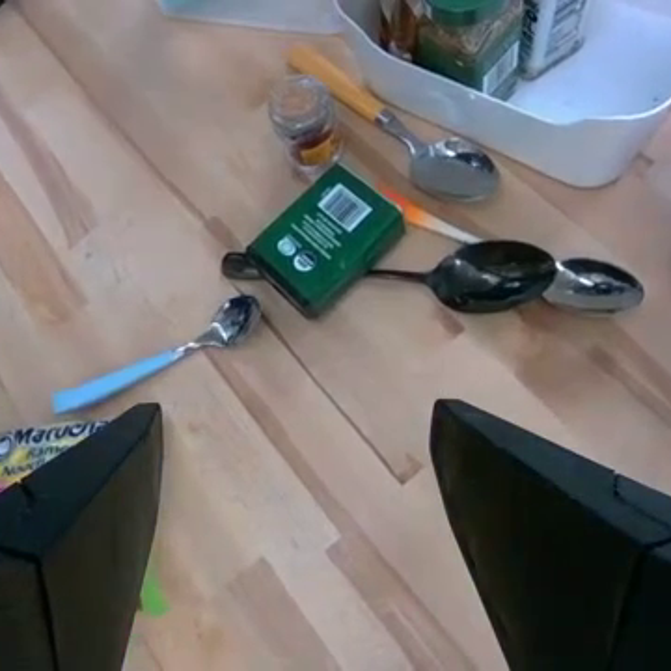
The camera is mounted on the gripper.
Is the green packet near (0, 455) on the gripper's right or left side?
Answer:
left
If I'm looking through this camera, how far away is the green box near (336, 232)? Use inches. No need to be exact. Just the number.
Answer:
14
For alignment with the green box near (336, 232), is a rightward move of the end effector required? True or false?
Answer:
True.
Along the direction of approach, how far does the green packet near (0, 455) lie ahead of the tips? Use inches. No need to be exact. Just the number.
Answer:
9
